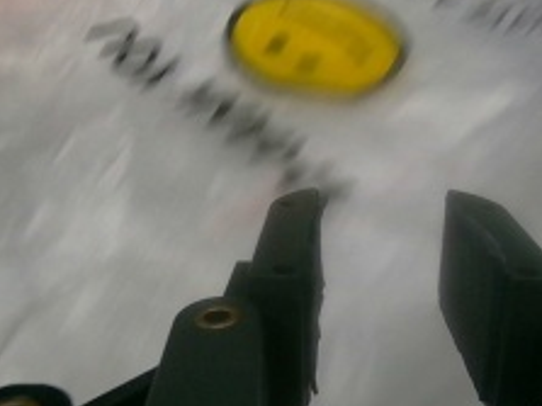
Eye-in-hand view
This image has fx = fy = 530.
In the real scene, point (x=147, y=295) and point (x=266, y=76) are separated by 13.6 cm, point to point.
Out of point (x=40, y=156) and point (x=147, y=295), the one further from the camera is point (x=40, y=156).
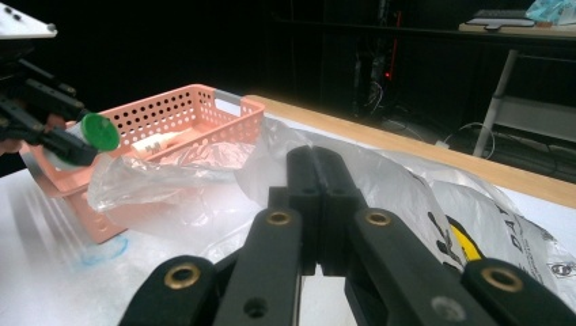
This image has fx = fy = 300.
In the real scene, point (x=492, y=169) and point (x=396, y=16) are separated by 156.1 cm, point to point.
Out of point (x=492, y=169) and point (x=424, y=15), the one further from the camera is point (x=424, y=15).
